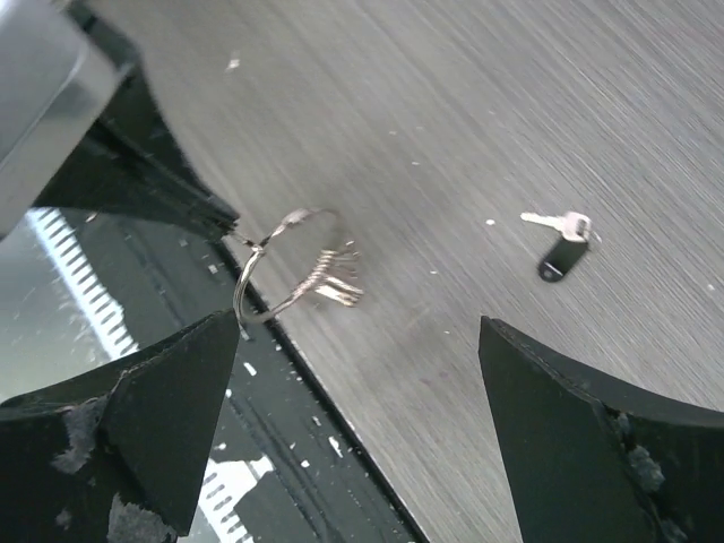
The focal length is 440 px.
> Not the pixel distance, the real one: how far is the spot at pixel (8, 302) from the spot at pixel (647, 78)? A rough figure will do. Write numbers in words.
twenty-three inches
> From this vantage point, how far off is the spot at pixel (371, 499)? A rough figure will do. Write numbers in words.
thirteen inches
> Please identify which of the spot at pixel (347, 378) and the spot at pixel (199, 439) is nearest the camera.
the spot at pixel (199, 439)
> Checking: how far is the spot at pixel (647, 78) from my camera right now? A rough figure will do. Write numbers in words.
fourteen inches
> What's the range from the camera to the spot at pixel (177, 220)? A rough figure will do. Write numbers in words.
seven inches
